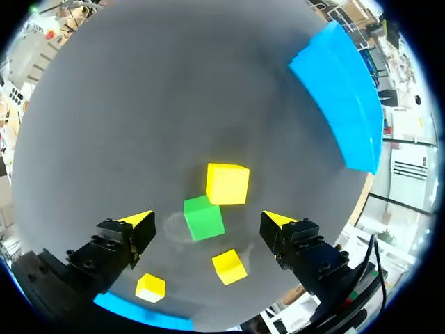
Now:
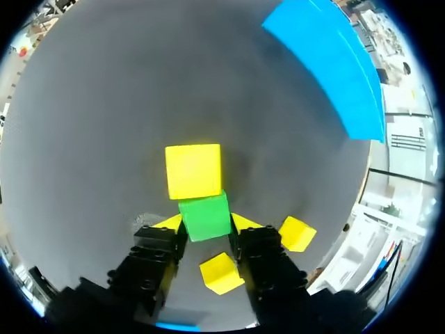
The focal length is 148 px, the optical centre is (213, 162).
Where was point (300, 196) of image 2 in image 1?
[299, 211]
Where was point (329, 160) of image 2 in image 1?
[327, 185]
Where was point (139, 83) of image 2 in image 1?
[190, 106]
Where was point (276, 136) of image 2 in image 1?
[288, 164]
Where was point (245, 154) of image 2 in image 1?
[263, 175]
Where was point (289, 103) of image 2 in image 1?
[302, 138]
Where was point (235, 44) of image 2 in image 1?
[269, 83]
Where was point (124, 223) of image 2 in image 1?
[159, 218]
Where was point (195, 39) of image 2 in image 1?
[238, 74]
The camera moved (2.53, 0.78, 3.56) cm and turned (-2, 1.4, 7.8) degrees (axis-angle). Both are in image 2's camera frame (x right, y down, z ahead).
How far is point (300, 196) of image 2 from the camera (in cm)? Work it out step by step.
In image 1: (299, 211)
Lens distortion: too large to triangulate
Depth ≈ 13.2 cm
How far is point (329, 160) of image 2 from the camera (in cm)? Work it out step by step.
In image 1: (327, 185)
Lens distortion: too large to triangulate
Depth ≈ 13.7 cm
